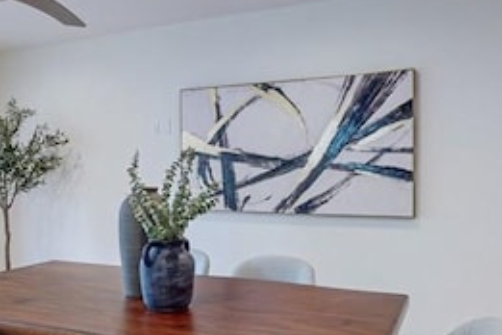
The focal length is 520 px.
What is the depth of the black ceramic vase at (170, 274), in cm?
189.8
